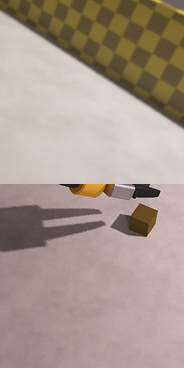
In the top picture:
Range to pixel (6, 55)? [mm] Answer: 658 mm
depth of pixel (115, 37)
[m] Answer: 0.737 m
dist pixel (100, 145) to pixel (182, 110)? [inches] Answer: 8.8 in
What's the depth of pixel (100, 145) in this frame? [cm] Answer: 52.5 cm
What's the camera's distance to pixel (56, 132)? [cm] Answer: 51.0 cm
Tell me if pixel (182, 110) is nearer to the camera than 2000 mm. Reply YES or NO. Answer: YES
